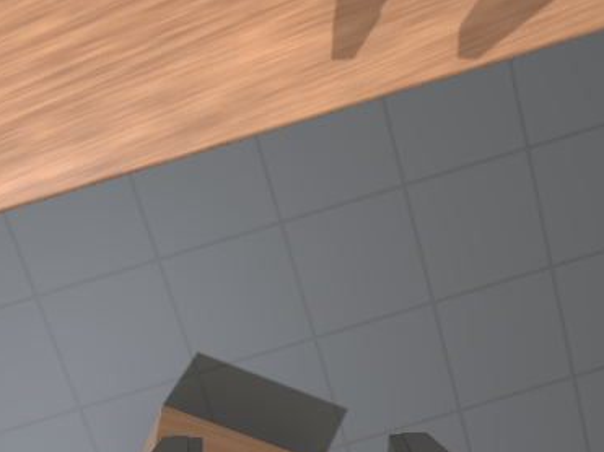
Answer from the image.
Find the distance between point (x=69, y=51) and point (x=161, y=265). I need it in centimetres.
approx. 7.9 cm
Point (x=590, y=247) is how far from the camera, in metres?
approx. 0.235 m
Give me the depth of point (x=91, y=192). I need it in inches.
approx. 8.2 in
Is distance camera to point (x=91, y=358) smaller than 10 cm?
no
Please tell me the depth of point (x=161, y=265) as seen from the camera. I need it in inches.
approx. 8.5 in
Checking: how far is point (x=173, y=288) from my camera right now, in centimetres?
approx. 21.7 cm
